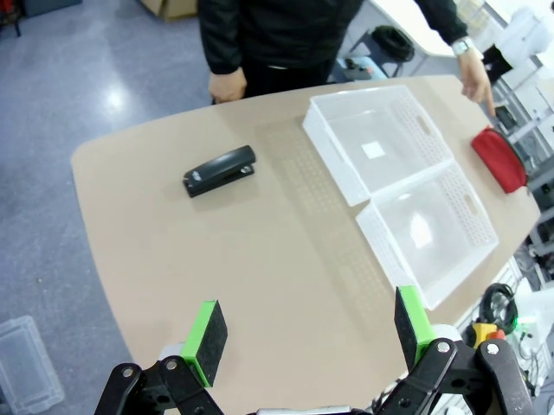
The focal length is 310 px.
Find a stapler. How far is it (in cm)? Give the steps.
Position in the image: (221, 169)
Opposite edges: (184, 185), (255, 156)
Apparent size = √((255 - 184)² + (185 - 156)²) = 77 px
True size ≈ 11.8 cm
Depth = focal length · true size / apparent size = 310 · 11.8 / 77 = 47.5 cm
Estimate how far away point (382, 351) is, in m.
0.481
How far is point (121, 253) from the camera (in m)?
0.418
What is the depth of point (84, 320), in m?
1.078
